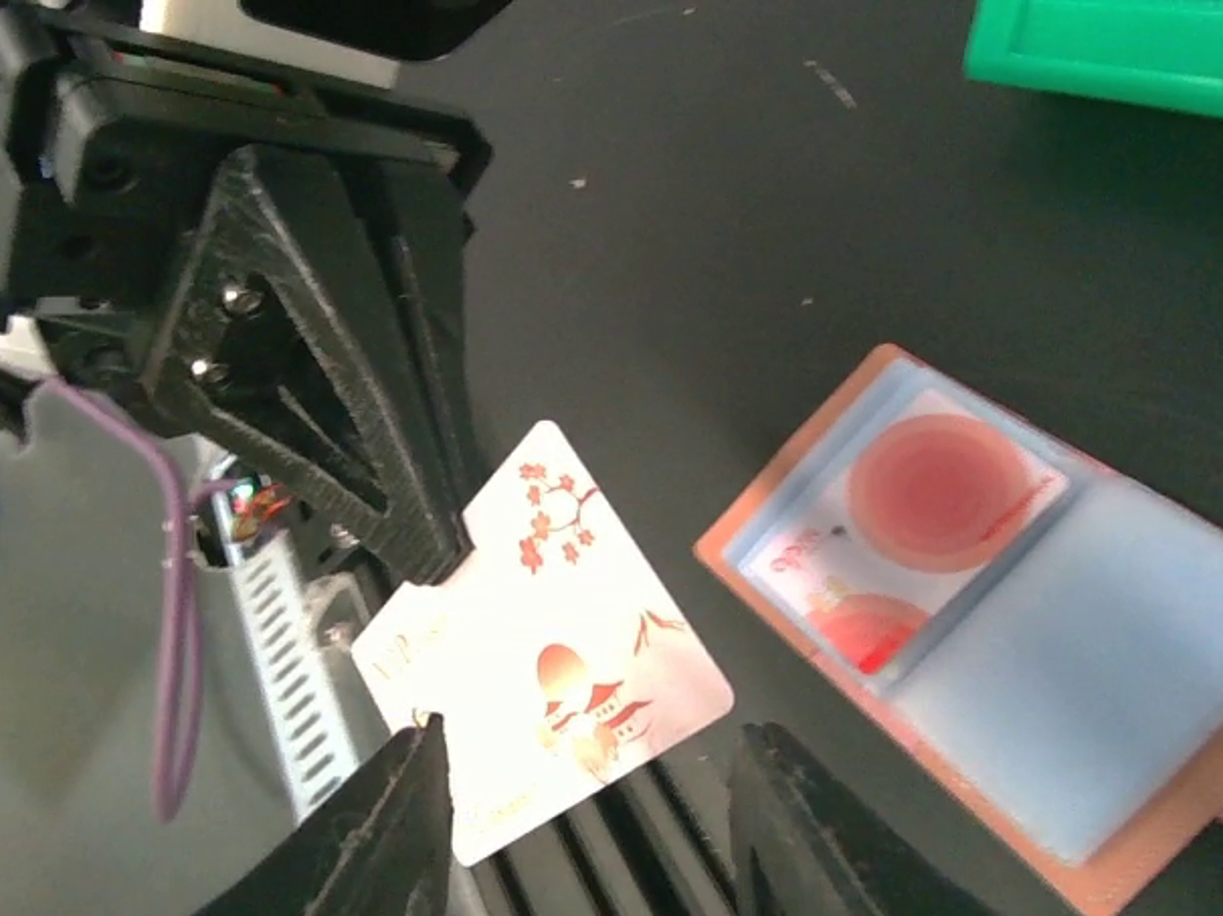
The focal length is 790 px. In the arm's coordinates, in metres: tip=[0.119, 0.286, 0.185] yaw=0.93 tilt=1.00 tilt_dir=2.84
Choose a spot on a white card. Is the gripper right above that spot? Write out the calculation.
White card: at (565, 668)
Spot straight below the gripper: (869, 830)
Offset right in the image ≈ -0.018 m
Offset up in the image ≈ 0.019 m
Image right, in the arm's axes = (cos(yaw), sin(yaw)) = (cos(0.93), sin(0.93)) = (0.598, 0.802)
Image up, in the arm's axes = (-sin(yaw), cos(yaw)) = (-0.802, 0.598)
Move = offset right · image right + offset up · image up = -0.018 · (0.598, 0.802) + 0.019 · (-0.802, 0.598) = (-0.026, -0.003) m
Target = tip + move = (0.119, 0.286) + (-0.026, -0.003) = (0.093, 0.283) m
Length of the move = √((-0.026)² + (-0.003)²) = 0.026 m
Lined up (within 0.02 m)? 0.026 ≥ 0.02, so no
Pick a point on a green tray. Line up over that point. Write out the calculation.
Green tray: at (1145, 51)
Spot straight below the gripper: (869, 830)
Offset right in the image ≈ 0.127 m
Offset up in the image ≈ 0.219 m
Image right, in the arm's axes = (cos(yaw), sin(yaw)) = (cos(0.93), sin(0.93)) = (0.598, 0.802)
Image up, in the arm's axes = (-sin(yaw), cos(yaw)) = (-0.802, 0.598)
Move = offset right · image right + offset up · image up = 0.127 · (0.598, 0.802) + 0.219 · (-0.802, 0.598) = (-0.100, 0.233) m
Target = tip + move = (0.119, 0.286) + (-0.100, 0.233) = (0.019, 0.519) m
Length of the move = √((-0.100)² + 0.233²) = 0.254 m
Lined up to begin with (within 0.02 m)? 0.254 ≥ 0.02, so no
